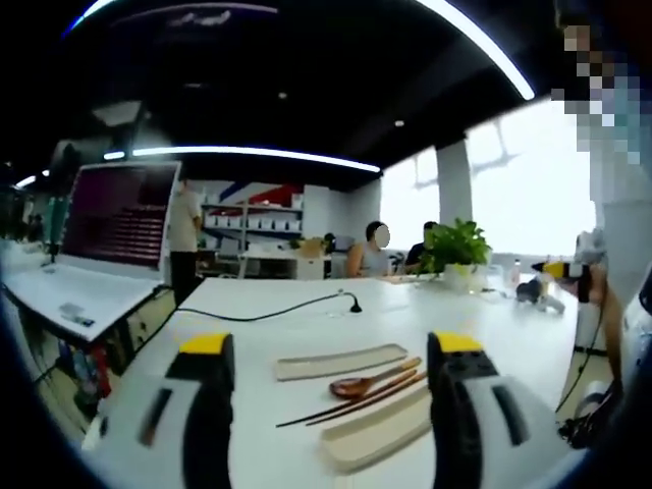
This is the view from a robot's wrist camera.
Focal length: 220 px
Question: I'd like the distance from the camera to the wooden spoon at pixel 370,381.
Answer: ~25.9 cm.

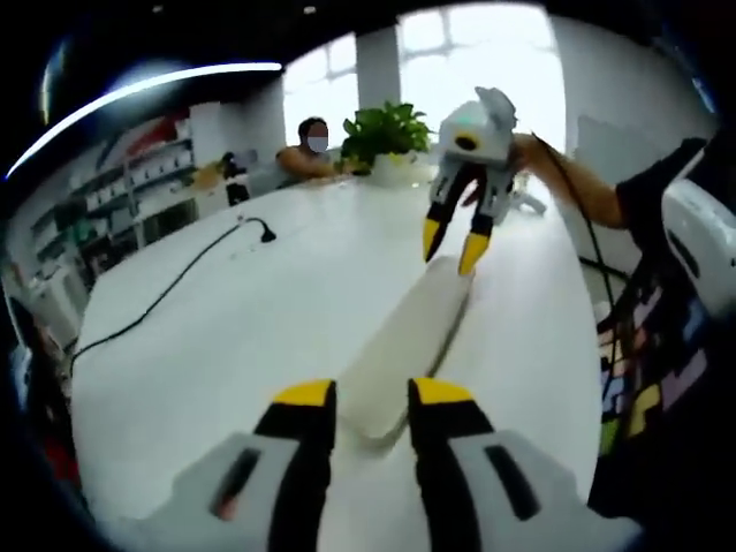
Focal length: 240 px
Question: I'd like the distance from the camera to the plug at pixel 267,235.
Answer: ~47.9 cm.

